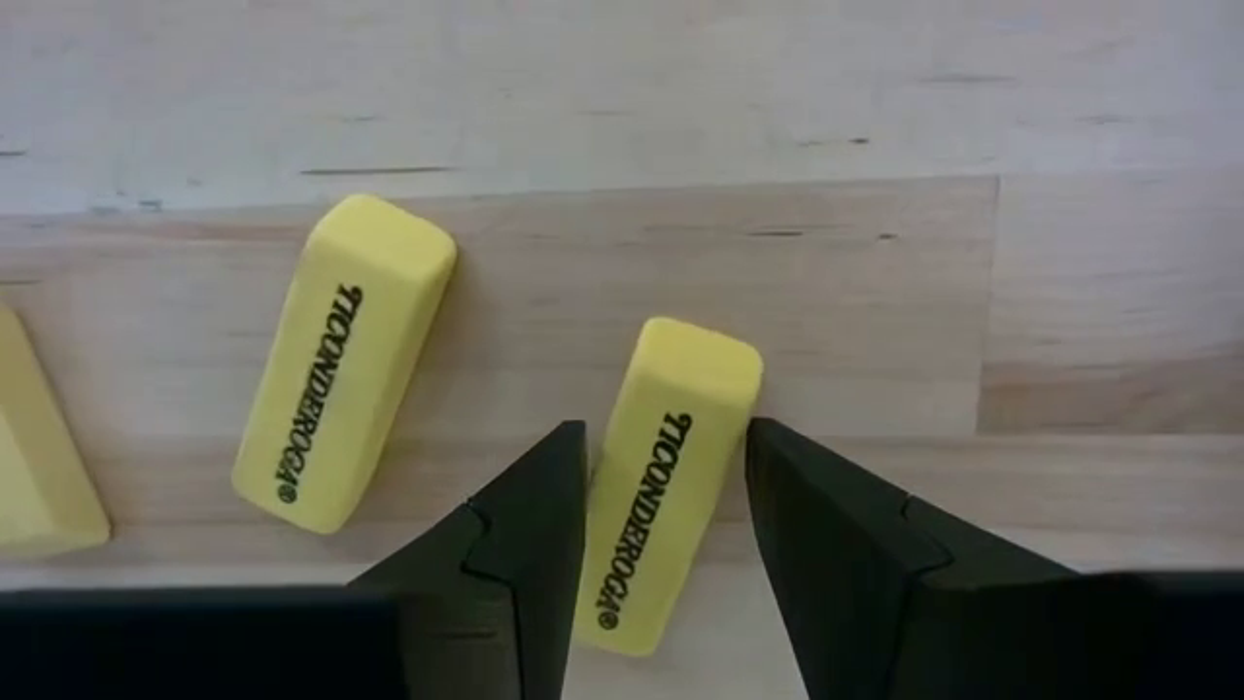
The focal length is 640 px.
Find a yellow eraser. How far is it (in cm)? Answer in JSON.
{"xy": [374, 271], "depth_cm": 10.2}
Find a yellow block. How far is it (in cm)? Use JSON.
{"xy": [53, 522], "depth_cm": 11.9}
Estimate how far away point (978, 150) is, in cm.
10.0
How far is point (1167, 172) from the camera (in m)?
0.099
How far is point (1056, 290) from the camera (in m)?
0.104
